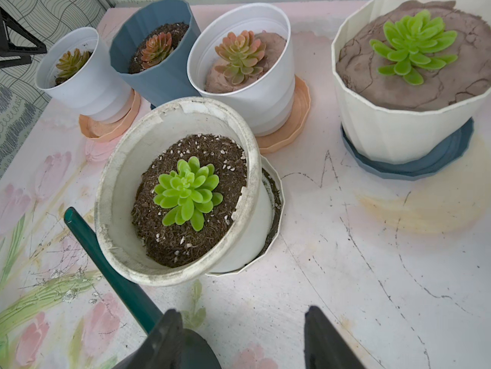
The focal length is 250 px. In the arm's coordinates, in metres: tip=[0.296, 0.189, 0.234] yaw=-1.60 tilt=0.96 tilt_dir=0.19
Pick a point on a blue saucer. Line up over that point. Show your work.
Blue saucer: at (448, 151)
Where the gripper would land: (300, 316)
Error right in the image ≈ 0.180 m
Error up in the image ≈ 0.153 m
Image right, in the arm's axes = (cos(yaw), sin(yaw)) = (cos(-1.60), sin(-1.60)) = (-0.029, -1.000)
Image up, in the arm's axes = (-sin(yaw), cos(yaw)) = (1.000, -0.029)
Move = error right × image right + error up × image up = 0.180 × (-0.029, -1.000) + 0.153 × (1.000, -0.029) = (0.148, -0.184) m
New position = tip + move = (0.296, 0.189) + (0.148, -0.184) = (0.444, 0.005) m
Length of the move = √(0.148² + (-0.184)²) = 0.236 m
Lined up before moving (within 0.02 m)? 0.236 ≥ 0.02, so no
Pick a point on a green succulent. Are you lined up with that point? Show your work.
Green succulent: at (183, 191)
Where the gripper would land: (300, 316)
Error right in the image ≈ -0.082 m
Error up in the image ≈ 0.096 m
Image right, in the arm's axes = (cos(yaw), sin(yaw)) = (cos(-1.60), sin(-1.60)) = (-0.029, -1.000)
Image up, in the arm's axes = (-sin(yaw), cos(yaw)) = (1.000, -0.029)
Move = error right × image right + error up × image up = -0.082 × (-0.029, -1.000) + 0.096 × (1.000, -0.029) = (0.098, 0.079) m
New position = tip + move = (0.296, 0.189) + (0.098, 0.079) = (0.394, 0.268) m
Length of the move = √(0.098² + 0.079²) = 0.126 m
Lined up (within 0.02 m)? 0.126 ≥ 0.02, so no
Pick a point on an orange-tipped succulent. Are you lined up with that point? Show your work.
Orange-tipped succulent: at (241, 50)
Where the gripper would land: (300, 316)
Error right in the image ≈ -0.027 m
Error up in the image ≈ 0.253 m
Image right, in the arm's axes = (cos(yaw), sin(yaw)) = (cos(-1.60), sin(-1.60)) = (-0.029, -1.000)
Image up, in the arm's axes = (-sin(yaw), cos(yaw)) = (1.000, -0.029)
Move = error right × image right + error up × image up = -0.027 × (-0.029, -1.000) + 0.253 × (1.000, -0.029) = (0.254, 0.020) m
New position = tip + move = (0.296, 0.189) + (0.254, 0.020) = (0.550, 0.209) m
Length of the move = √(0.254² + 0.020²) = 0.255 m
Lined up (within 0.02 m)? 0.255 ≥ 0.02, so no
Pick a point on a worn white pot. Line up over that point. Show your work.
Worn white pot: at (186, 116)
Where the gripper would land: (300, 316)
Error right in the image ≈ -0.087 m
Error up in the image ≈ 0.176 m
Image right, in the arm's axes = (cos(yaw), sin(yaw)) = (cos(-1.60), sin(-1.60)) = (-0.029, -1.000)
Image up, in the arm's axes = (-sin(yaw), cos(yaw)) = (1.000, -0.029)
Move = error right × image right + error up × image up = -0.087 × (-0.029, -1.000) + 0.176 × (1.000, -0.029) = (0.179, 0.082) m
New position = tip + move = (0.296, 0.189) + (0.179, 0.082) = (0.475, 0.271) m
Length of the move = √(0.179² + 0.082²) = 0.197 m
Lined up before moving (within 0.02 m)? 0.197 ≥ 0.02, so no
